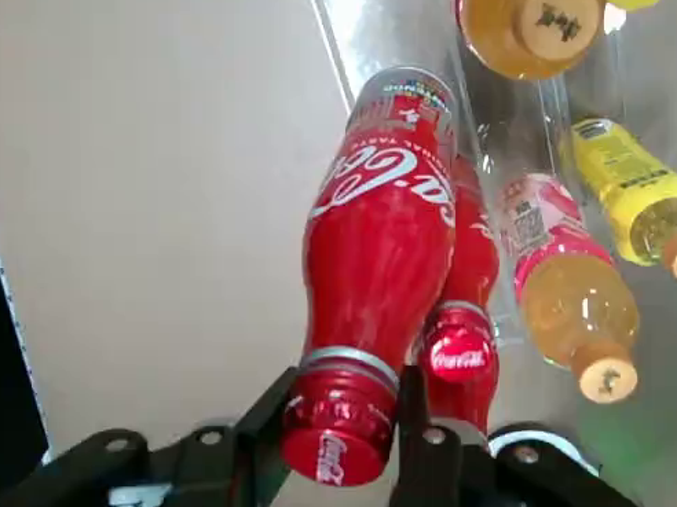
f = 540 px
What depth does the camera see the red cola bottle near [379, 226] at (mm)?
159 mm.
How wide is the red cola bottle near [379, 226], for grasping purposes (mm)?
44 mm.
